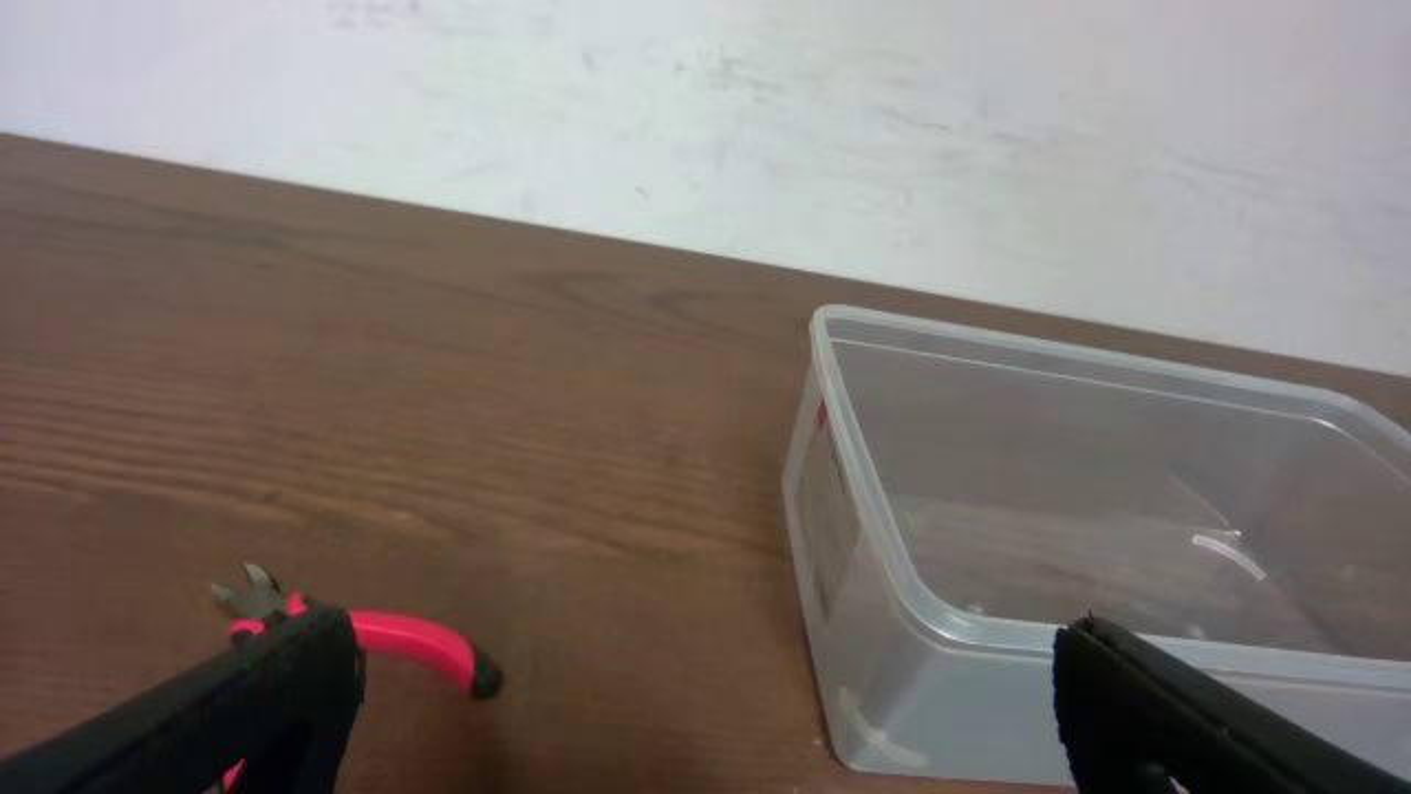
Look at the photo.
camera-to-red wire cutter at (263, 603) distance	258mm
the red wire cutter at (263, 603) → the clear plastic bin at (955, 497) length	325mm
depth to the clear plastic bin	390mm
